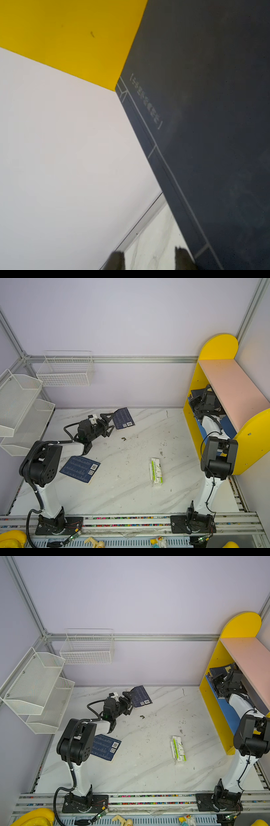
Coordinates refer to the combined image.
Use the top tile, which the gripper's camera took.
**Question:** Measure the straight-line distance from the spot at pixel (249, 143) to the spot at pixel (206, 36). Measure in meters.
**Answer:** It's about 0.04 m.

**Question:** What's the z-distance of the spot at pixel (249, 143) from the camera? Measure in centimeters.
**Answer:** I'd say 6 cm.

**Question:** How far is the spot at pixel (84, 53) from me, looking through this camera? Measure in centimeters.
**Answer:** Approximately 16 cm.

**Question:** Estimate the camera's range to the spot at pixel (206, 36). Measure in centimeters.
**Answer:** About 8 cm.

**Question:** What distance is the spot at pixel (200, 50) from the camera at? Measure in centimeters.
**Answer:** It's roughly 9 cm from the lens.

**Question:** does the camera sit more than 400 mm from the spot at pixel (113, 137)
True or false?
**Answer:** False.

